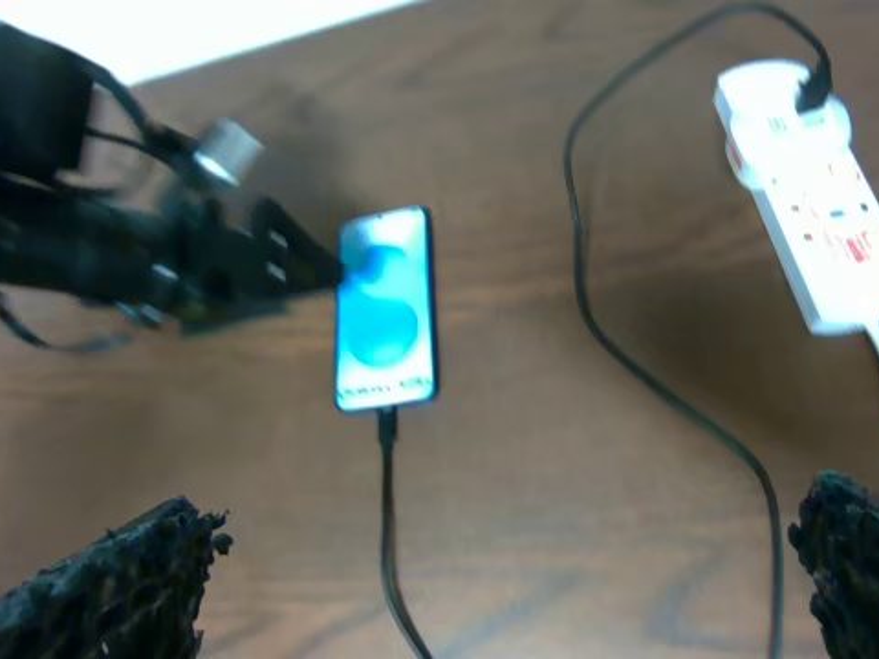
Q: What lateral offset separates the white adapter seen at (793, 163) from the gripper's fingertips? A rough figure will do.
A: Roughly 19 centimetres to the right for the white adapter seen at (793, 163).
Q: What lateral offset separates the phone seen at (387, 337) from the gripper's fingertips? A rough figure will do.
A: Roughly 7 centimetres to the left for the phone seen at (387, 337).
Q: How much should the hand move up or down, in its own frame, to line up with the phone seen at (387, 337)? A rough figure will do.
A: The up/down offset of the phone seen at (387, 337) from the tool axis, in the gripper frame, is 11 centimetres down.
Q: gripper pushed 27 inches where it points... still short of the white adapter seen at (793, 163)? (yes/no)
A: no
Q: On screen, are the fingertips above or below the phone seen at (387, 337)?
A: The fingertips appear below the phone seen at (387, 337) in the photo.
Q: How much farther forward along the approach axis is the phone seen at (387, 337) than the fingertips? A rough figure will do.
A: Still 32 centimetres.
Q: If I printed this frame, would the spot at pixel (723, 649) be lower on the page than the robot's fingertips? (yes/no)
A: Yes.
